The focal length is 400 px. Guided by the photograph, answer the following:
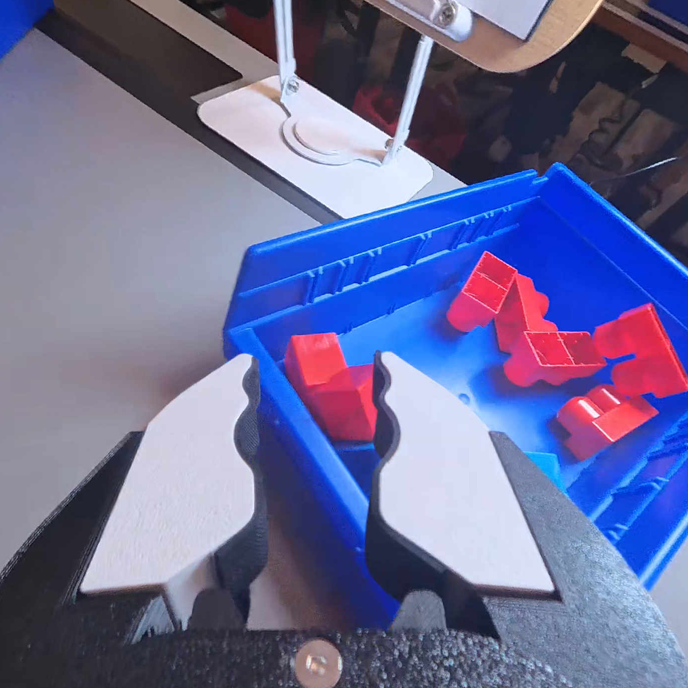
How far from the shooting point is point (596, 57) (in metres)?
1.308

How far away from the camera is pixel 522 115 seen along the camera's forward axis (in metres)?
2.138

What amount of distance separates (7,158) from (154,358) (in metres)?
0.224

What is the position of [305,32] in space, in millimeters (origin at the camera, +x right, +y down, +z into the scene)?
(-188, -1362, 1942)

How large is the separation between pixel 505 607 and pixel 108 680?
0.054 metres

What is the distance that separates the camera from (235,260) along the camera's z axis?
1.086 ft

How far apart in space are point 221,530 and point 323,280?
0.648ft

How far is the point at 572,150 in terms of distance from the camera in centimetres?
238.2

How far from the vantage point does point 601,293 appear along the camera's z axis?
0.348m

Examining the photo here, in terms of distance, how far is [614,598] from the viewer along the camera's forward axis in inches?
2.35

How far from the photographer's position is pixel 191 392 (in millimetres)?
103

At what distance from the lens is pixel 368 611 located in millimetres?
210

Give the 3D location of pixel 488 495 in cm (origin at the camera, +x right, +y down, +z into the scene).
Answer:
(2.7, 3.0, 7.7)

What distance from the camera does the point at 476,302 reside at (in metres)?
0.321

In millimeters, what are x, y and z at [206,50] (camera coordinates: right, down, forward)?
(-168, -342, 506)
